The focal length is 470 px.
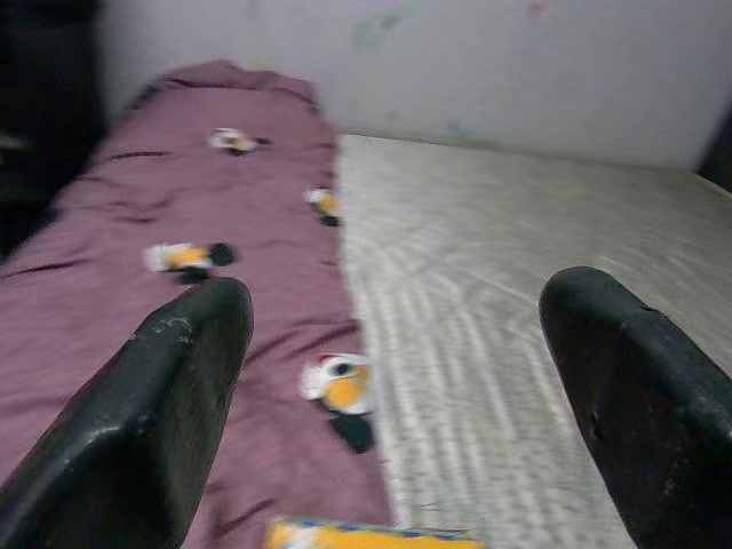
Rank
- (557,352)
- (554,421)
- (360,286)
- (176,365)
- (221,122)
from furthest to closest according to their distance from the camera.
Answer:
(221,122), (360,286), (554,421), (557,352), (176,365)

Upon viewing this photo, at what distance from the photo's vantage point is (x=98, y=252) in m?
0.667

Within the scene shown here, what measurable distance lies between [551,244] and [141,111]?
0.936 meters

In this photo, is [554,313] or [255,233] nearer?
[554,313]

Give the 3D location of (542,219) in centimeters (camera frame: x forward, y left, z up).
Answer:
(103.8, -38.6, 12.2)

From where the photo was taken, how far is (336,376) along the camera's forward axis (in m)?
0.526

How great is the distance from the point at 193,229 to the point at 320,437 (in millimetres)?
441

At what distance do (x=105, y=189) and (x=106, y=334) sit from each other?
376mm

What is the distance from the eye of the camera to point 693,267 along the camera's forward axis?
3.137 feet

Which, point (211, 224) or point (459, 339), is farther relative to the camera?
point (211, 224)

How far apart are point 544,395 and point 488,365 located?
77mm

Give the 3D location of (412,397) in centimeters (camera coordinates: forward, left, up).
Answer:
(55.2, -5.1, -14.6)

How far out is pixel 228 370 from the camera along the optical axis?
0.293 ft

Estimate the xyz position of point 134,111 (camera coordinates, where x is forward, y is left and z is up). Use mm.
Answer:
(1054, 533, 369)

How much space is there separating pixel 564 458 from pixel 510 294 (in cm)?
30.7

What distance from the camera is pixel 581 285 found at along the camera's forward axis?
0.292 feet

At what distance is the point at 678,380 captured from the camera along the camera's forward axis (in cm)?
6.1

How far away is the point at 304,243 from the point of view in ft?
2.525

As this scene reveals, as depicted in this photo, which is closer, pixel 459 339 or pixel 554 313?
pixel 554 313

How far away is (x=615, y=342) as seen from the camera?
73 millimetres

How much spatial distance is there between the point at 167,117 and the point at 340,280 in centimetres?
63.0

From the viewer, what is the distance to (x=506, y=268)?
2.736ft

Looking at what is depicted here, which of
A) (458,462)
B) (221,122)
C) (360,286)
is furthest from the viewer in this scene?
(221,122)
